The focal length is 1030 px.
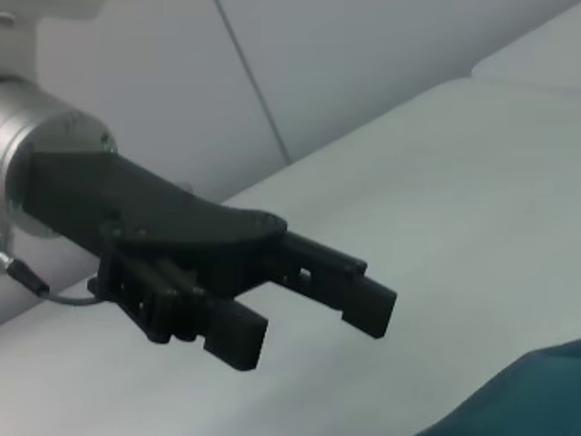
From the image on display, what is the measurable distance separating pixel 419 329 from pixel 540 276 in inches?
2.88

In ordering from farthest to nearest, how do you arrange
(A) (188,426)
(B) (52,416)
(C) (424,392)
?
(B) (52,416) > (A) (188,426) > (C) (424,392)

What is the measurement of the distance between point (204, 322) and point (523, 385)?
0.143m

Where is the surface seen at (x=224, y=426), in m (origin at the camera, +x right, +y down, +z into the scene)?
(-0.036, 0.114, 0.567)

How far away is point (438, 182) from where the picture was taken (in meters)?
0.750

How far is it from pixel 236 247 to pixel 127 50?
53.5 centimetres

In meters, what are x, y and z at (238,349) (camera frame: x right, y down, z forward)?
(-0.019, 0.048, 0.374)

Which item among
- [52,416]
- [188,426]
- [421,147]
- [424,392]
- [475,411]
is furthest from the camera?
[421,147]

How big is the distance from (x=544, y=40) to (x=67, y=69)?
423 millimetres

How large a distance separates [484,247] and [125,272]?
11.48 inches

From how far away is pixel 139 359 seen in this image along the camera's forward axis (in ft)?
2.289

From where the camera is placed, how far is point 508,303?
55.4 centimetres

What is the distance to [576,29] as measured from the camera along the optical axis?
93.0 centimetres

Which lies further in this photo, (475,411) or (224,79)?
(224,79)

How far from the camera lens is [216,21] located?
0.927 m

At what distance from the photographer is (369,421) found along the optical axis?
50.9cm

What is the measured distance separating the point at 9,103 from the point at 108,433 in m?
0.234

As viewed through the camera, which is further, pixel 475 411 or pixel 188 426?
pixel 188 426

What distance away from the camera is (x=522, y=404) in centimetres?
42.6

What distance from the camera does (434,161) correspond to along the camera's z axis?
792 mm

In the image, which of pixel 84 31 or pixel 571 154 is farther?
pixel 84 31

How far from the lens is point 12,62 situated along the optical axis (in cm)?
48.6

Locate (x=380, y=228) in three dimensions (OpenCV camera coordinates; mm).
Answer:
(63, 7, 722)
